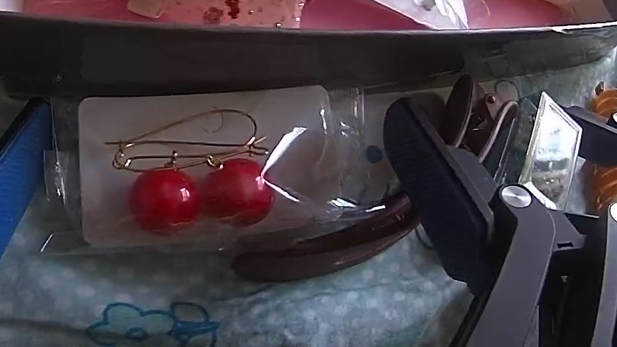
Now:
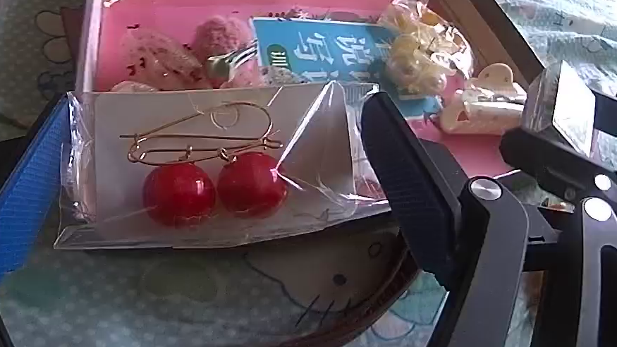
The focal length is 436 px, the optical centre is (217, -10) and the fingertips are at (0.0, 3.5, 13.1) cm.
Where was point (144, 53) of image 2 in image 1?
out of view
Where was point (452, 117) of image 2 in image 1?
out of view
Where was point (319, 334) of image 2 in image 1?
[353, 234]
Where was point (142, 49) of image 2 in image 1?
out of view
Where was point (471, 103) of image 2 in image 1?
out of view
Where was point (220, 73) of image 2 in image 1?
out of view
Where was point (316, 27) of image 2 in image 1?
out of view
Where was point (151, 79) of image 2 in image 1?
out of view
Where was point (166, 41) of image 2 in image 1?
out of view
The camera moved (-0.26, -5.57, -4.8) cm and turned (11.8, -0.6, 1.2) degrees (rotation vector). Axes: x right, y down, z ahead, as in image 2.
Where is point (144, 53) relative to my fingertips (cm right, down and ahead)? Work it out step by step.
Match in image 1: out of view, so can't triangulate
Depth by eye ≈ 21.1 cm
Right of the camera = (x − centre x) × depth / focal length = (144 − 217) × 21.1 / 436 = -3.5 cm
Down from the camera = (y − centre y) × depth / focal length = (53 − (-10)) × 21.1 / 436 = 3.0 cm
From the fingertips = (right, down, depth) − fingertips = (-3.5, 3.0, 21.1) − (0.0, 3.5, 13.1) = (-3.5, -0.5, 8.0) cm
Between the fingers? no
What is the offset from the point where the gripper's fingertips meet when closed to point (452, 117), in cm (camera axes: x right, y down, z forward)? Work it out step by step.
Match in image 1: out of view, so can't triangulate
Depth by eye ≈ 22.8 cm
Right of the camera ≈ 14.2 cm
Down from the camera ≈ 7.7 cm
From the fingertips = (right, down, depth) − fingertips = (14.2, 7.7, 22.8) − (0.0, 3.5, 13.1) = (14.2, 4.2, 9.7) cm
Between the fingers? no
